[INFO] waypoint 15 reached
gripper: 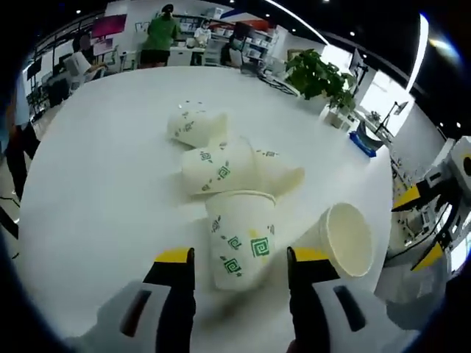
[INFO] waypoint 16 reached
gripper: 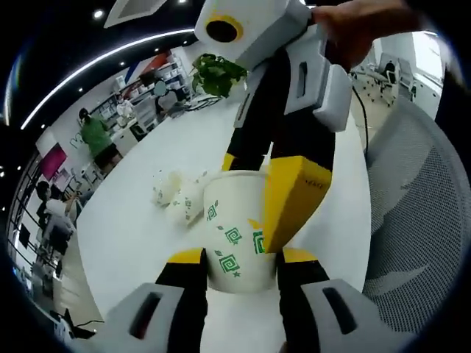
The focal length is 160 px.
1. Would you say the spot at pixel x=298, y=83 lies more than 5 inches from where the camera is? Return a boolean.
false
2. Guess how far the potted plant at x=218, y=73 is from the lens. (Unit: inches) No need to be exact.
roughly 24 inches
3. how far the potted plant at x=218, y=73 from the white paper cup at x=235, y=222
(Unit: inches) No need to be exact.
roughly 29 inches
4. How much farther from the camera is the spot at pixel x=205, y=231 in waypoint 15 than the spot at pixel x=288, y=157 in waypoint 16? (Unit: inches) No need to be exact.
4 inches
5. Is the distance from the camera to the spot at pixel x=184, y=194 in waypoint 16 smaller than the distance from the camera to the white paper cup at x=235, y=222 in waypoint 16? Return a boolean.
false
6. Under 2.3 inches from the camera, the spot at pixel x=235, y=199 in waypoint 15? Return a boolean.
false
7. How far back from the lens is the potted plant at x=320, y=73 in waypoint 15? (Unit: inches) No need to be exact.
roughly 19 inches
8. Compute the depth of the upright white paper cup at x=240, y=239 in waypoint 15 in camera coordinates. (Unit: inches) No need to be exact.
roughly 5 inches
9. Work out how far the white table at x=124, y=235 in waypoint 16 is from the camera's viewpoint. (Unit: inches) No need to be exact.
roughly 13 inches
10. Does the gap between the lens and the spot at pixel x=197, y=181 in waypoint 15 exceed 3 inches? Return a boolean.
true
